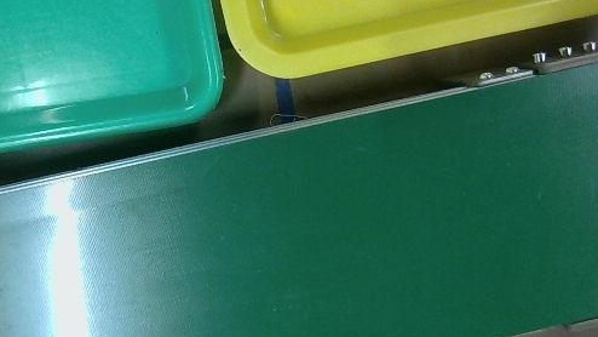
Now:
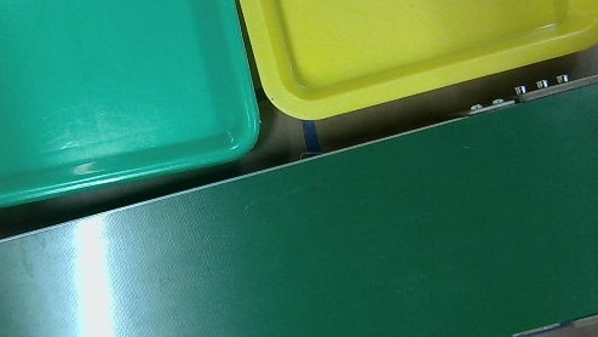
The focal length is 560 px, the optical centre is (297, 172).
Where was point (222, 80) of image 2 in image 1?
[178, 22]
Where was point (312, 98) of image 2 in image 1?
[288, 52]
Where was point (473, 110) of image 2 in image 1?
[484, 80]
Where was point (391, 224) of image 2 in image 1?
[376, 211]
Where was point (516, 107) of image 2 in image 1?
[534, 78]
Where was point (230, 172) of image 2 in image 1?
[189, 136]
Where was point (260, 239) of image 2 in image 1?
[220, 223]
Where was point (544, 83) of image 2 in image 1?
[568, 50]
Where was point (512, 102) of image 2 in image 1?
[530, 72]
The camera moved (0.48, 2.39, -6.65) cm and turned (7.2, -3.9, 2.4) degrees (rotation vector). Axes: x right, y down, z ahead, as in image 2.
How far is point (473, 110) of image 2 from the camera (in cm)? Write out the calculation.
Match in image 1: (484, 80)
Lens distortion: small
Without the rotation = (484, 80) rotated by (-7.2, 3.9, -2.4) degrees = (522, 141)
Shift in x = 522 - 473 = 49 px
Pixels from centre = 522 - 297 = 225 px
Depth = (focal length · move right - pixels from centre · move ahead) / shift = (560 · 0.48 - 225 · (-6.65)) / 49 = (268.8 - (-1496.25)) / 49 = 1765.05 / 49 = 36.0 cm
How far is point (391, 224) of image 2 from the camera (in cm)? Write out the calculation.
Match in image 1: (376, 211)
Lens distortion: small
Without the rotation = (376, 211) rotated by (-7.2, 3.9, -2.4) degrees = (420, 279)
Shift in y = 279 - 224 = 55 px
Pixels from centre = 279 - 172 = 107 px
Depth = (focal length · move down - pixels from centre · move ahead) / shift = (560 · 2.39 - 107 · (-6.65)) / 55 = (1338.4 - (-711.55)) / 55 = 2049.95 / 55 = 37.3 cm
